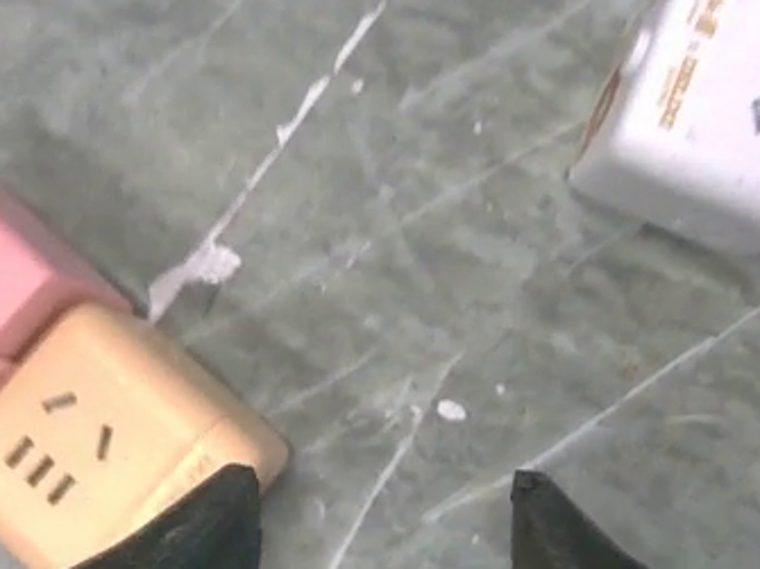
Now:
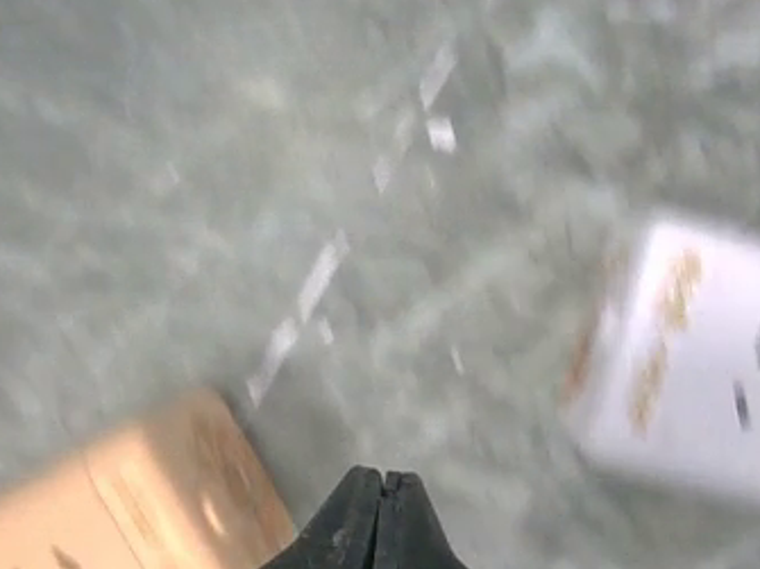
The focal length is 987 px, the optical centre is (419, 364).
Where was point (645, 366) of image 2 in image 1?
[676, 63]
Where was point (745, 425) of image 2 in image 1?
[759, 128]
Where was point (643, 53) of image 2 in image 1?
out of view
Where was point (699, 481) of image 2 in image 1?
[716, 183]
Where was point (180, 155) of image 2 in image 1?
out of view
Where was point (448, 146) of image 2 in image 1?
out of view
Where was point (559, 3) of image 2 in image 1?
out of view
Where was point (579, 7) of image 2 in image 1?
out of view
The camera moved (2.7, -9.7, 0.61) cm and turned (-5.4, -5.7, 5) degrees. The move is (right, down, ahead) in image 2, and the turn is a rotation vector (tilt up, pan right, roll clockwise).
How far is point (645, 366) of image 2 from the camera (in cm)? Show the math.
In image 1: (676, 63)
Lens distortion: small
With the camera's turn undone = (676, 63) rotated by (5.4, 5.7, -5) degrees = (762, -81)
Parallax in y = -81 − 366 = -447 px
Pixels from centre = -81 − 364 = -445 px
Depth = (focal length × move down − pixels from centre × move ahead) / parallax = (987 × (-9.7) − (-445) × 0.61) / (-447) = (-9573.9 − (-271.45)) / (-447) = -9302.45 / (-447) = 20.8 cm
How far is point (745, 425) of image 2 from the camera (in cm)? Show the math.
In image 1: (759, 128)
Lens distortion: small
With the camera's turn undone = (759, 128) rotated by (5.4, 5.7, -5) degrees = (857, -20)
Parallax in y = -20 − 425 = -445 px
Pixels from centre = -20 − 364 = -384 px
Depth = (focal length × move down − pixels from centre × move ahead) / parallax = (987 × (-9.7) − (-384) × 0.61) / (-445) = (-9573.9 − (-234.24)) / (-445) = -9339.66 / (-445) = 21.0 cm
